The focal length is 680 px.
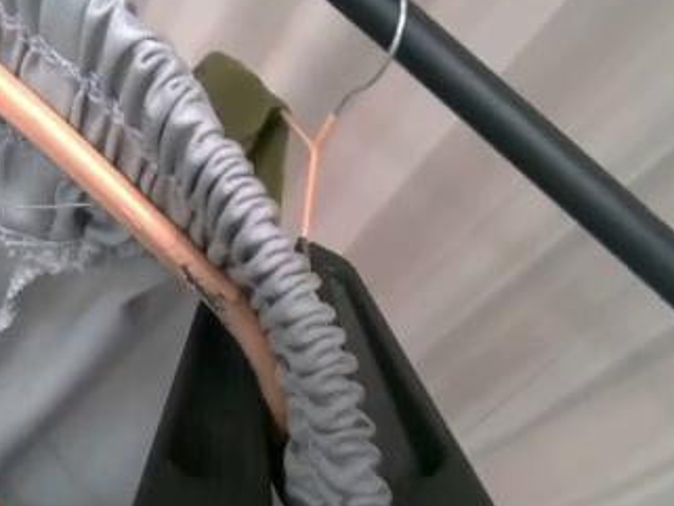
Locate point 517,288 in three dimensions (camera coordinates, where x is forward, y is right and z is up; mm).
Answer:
(1043, 255, -53)

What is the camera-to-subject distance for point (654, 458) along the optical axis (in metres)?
1.070

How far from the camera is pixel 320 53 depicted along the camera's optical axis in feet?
3.373

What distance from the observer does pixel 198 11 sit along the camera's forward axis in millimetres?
1083

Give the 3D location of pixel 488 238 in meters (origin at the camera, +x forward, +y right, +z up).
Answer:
(1.033, 0.211, 0.021)

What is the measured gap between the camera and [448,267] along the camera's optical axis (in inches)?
42.42

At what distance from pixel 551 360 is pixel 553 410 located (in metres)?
0.092

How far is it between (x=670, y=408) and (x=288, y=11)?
789 millimetres

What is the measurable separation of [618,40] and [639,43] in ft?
0.073

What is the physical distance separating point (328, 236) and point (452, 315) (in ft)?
0.780

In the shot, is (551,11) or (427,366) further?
(427,366)

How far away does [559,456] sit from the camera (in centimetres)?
113.6

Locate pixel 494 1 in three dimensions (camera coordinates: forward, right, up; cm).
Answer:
(91.1, 19.2, 31.8)

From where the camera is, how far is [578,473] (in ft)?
3.724

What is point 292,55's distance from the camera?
104.6 centimetres

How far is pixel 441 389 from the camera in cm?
116.6

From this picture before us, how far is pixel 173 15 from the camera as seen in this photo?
110.2cm

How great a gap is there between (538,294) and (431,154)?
0.836 ft

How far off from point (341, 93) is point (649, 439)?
68.1 centimetres
